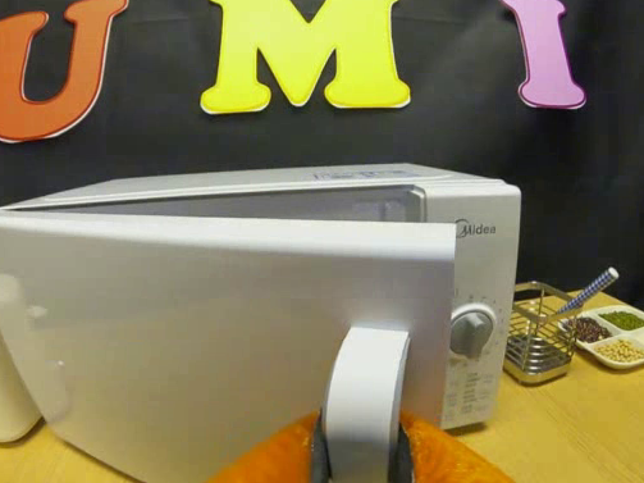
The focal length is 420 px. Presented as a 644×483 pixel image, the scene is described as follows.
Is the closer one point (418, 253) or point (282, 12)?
point (418, 253)

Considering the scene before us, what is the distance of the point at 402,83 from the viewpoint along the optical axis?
2.125ft

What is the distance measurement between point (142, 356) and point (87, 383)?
6.1 cm

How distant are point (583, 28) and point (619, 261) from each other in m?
0.589

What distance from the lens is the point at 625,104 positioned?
65.4 cm

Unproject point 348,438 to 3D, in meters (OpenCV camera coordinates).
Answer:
(0.006, 0.064, 0.104)

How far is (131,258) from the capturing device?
142mm

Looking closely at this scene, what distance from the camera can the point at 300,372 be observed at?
0.136 metres

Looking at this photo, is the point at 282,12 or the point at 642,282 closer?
the point at 282,12

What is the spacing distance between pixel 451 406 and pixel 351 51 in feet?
2.030

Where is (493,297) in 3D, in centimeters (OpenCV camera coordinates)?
(11.9, 4.6, 26.5)

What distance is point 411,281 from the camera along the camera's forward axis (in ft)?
0.386

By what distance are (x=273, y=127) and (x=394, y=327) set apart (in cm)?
57.5

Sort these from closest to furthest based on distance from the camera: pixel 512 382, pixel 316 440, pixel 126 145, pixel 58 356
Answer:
pixel 316 440, pixel 58 356, pixel 512 382, pixel 126 145

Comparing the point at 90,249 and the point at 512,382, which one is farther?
the point at 512,382

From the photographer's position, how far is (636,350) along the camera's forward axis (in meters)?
0.362

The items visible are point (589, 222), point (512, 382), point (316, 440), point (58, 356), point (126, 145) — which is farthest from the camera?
point (589, 222)

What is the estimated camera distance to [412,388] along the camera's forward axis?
0.421 feet

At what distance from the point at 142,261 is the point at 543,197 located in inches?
29.01

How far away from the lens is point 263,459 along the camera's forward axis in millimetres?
100

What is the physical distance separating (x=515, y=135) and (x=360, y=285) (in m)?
0.684

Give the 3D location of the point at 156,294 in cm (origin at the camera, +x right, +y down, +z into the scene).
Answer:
(-6.2, 2.2, 14.3)

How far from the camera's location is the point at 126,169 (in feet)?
1.962
